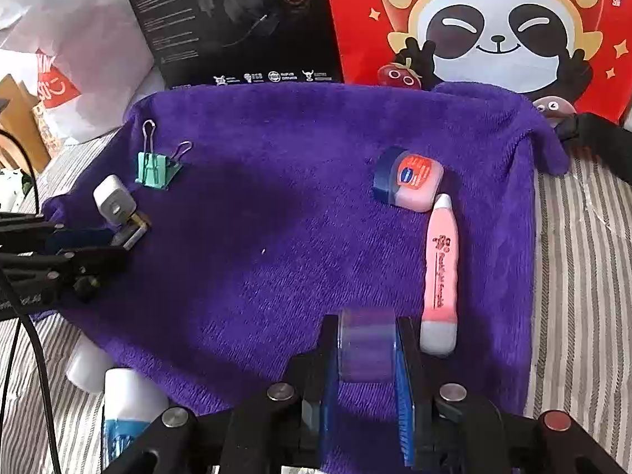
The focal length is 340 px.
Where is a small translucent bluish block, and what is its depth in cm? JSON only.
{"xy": [366, 343], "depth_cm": 10.7}
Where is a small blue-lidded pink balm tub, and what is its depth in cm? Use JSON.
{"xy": [410, 181], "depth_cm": 18.3}
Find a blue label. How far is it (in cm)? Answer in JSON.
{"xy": [123, 431], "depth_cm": 10.9}
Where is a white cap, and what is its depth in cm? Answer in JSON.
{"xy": [439, 338], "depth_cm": 14.2}
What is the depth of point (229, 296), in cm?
17.7
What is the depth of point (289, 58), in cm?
25.8
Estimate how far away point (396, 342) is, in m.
0.105
